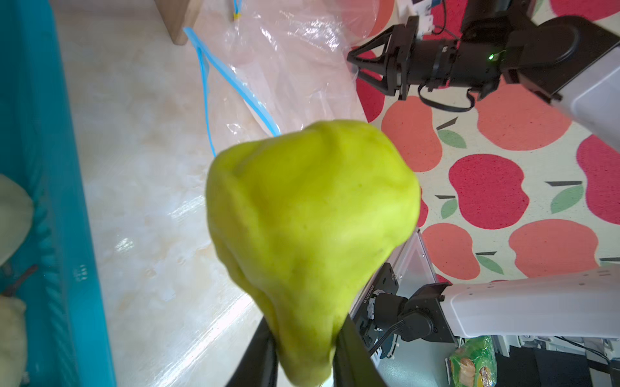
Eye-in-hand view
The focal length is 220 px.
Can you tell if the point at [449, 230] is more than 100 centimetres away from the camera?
No.
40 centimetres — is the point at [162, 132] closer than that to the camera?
Yes.
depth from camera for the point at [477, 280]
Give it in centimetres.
61.8 centimetres.
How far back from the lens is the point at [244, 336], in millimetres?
271 millimetres.
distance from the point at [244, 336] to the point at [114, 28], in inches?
14.0 inches.
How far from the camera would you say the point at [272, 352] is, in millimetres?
73 millimetres.
